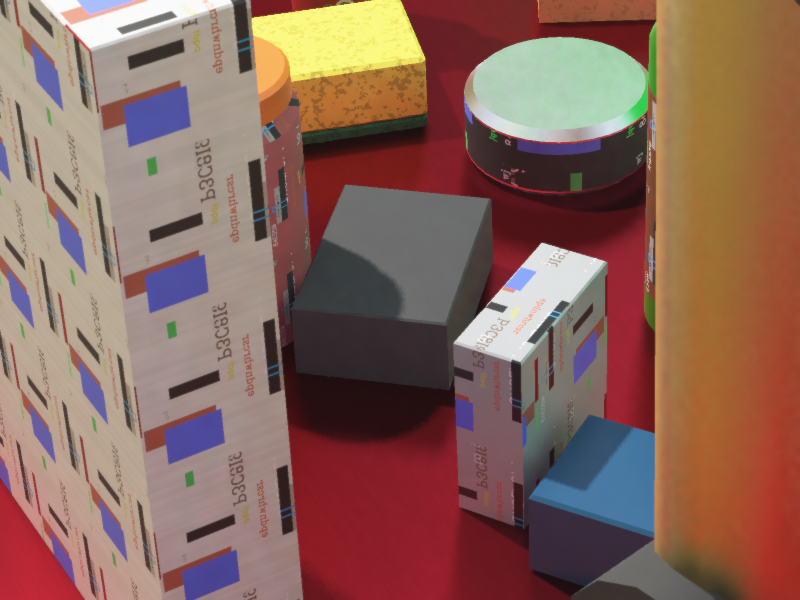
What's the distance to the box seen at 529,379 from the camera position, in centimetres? 92.6 cm
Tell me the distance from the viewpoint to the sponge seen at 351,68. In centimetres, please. 116.0 cm
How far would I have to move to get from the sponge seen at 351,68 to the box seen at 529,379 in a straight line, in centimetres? 27.8 cm
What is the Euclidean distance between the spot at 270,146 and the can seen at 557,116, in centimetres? 17.9 cm
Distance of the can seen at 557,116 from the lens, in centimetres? 112.5 cm
